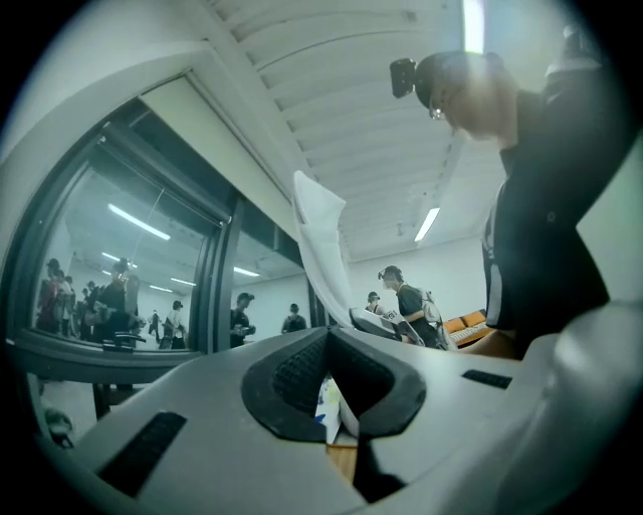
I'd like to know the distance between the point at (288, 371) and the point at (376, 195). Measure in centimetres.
Around 263.3 centimetres.
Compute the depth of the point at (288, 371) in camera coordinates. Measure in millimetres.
Its depth is about 65 millimetres.
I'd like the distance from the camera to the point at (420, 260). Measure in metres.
I'd estimate 3.966 metres.
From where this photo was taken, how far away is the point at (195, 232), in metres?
It's about 0.738 metres away.
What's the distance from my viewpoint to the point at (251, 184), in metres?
The camera is 1.074 metres from the point at (251, 184).
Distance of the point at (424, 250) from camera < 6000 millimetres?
yes
